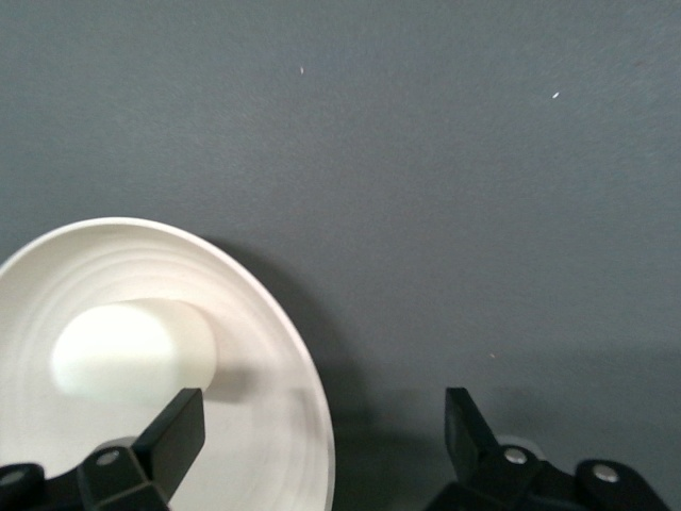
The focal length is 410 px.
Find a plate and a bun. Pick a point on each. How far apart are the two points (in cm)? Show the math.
Plate: at (266, 319), depth ≈ 17.5 cm
Bun: at (128, 349), depth ≈ 15.9 cm
Gap in the image plane ≈ 5.2 cm
Depth gap = 17.5 − 15.9 = 1.6 cm
Straight-line distance = √(gap in the image plane² + depth gap²) = √(5.2² + 1.6²) = 5.4 cm
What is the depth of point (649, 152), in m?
0.16
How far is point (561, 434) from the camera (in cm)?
16.8
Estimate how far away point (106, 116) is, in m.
0.21
